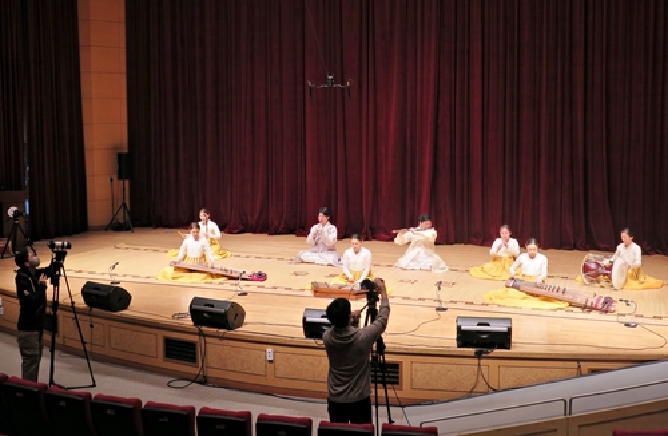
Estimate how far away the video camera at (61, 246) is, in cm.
765.6
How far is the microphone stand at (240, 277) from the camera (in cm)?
982.8
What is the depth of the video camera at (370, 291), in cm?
543.0
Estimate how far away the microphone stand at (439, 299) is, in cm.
885.2
